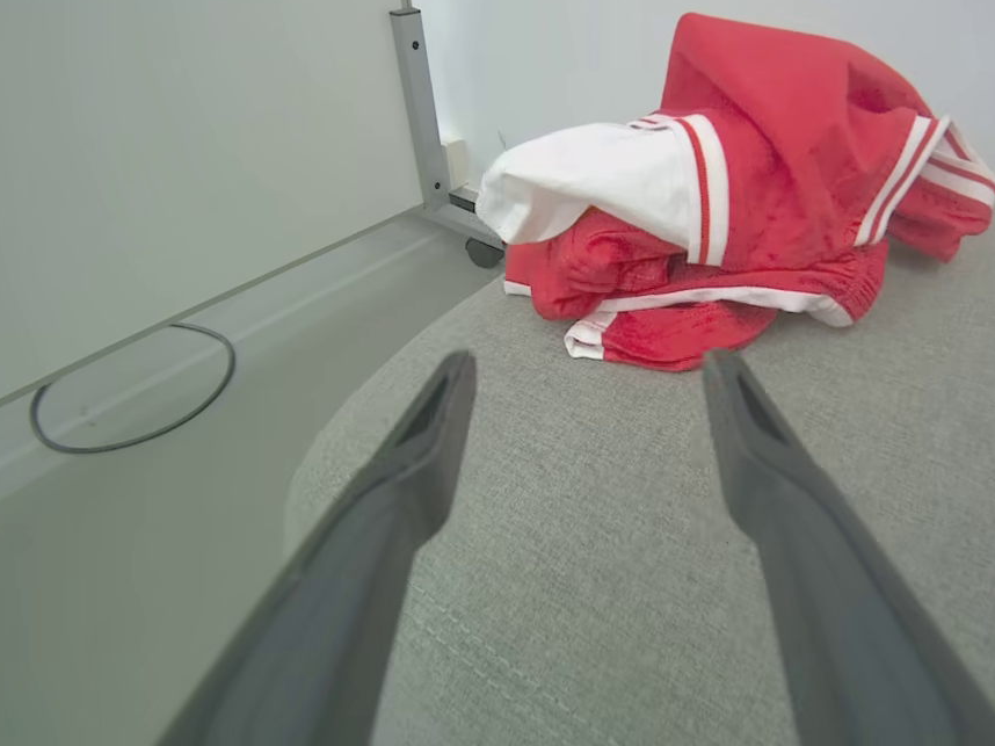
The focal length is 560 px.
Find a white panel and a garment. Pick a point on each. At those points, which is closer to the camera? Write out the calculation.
White panel: at (103, 86), depth ~ 55.2 cm
Garment: at (755, 200), depth ~ 23.9 cm
Depths: 23.9 < 55.2
Closer to the camera: garment
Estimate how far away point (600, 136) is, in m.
0.248
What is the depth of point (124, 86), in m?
0.567
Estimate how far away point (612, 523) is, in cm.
20.8
